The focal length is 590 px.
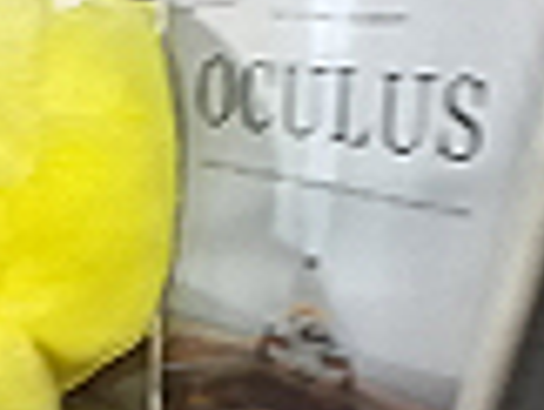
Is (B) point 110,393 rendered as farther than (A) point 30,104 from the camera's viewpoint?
Yes

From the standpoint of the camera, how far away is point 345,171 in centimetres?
20.5

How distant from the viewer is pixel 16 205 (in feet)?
0.73

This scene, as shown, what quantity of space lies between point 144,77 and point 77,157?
41mm

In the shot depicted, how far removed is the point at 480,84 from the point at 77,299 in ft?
0.57

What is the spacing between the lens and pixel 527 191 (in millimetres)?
164

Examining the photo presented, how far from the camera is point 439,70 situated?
0.18m

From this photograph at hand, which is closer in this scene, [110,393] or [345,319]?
[345,319]

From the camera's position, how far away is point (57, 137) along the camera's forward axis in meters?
0.22

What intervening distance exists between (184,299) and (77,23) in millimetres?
123

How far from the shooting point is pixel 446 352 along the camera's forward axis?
19.3 centimetres

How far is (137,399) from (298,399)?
0.456 ft

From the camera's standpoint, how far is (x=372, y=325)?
0.686 feet

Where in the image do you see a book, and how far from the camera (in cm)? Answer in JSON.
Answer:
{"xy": [352, 184], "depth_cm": 20.4}

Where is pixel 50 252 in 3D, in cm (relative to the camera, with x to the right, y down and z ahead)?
(-8.3, 1.8, 23.3)

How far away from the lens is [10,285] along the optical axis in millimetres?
233

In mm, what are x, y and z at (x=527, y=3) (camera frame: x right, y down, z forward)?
(72, -57, 156)
